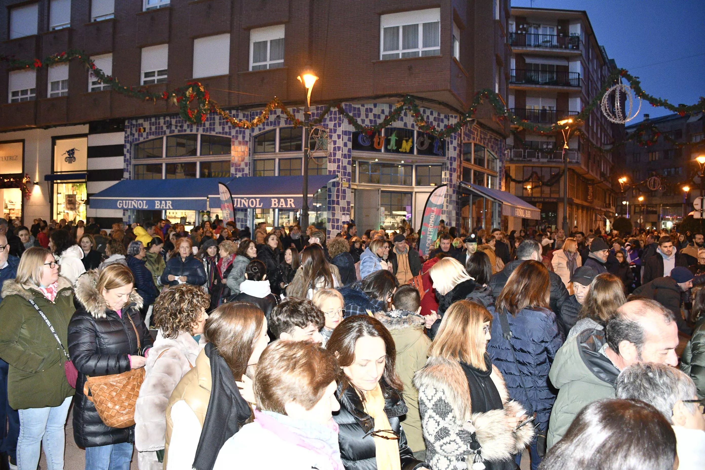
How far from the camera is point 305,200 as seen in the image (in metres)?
13.7

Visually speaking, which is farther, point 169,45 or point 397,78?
point 169,45

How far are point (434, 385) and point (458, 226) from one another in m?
17.4

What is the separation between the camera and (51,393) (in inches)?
165

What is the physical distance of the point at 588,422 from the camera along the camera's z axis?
5.49ft

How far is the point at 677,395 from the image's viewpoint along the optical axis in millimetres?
2230

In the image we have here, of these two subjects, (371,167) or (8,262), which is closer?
(8,262)

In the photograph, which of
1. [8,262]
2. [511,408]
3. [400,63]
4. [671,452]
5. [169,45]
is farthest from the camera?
[169,45]

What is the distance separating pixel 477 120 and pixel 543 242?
32.1 ft

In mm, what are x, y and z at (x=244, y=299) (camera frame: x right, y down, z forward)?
(-1119, 672, 5355)

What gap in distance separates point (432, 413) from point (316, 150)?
1651 cm

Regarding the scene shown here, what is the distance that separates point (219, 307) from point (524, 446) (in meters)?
1.92

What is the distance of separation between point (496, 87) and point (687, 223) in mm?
10037

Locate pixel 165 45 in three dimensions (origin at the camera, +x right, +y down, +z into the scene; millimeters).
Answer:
(-7755, -7859, 21359)

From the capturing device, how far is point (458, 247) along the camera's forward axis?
10.9 m

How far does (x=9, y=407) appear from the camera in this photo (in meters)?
4.66

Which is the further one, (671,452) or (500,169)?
(500,169)

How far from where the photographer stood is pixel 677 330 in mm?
3094

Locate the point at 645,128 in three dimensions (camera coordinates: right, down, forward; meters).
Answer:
(10.18, -3.72, 17.95)

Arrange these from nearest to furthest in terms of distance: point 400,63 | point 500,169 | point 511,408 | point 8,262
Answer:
point 511,408 < point 8,262 < point 400,63 < point 500,169

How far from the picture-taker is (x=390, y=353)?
125 inches

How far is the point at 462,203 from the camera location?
807 inches

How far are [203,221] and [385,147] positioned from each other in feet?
23.2
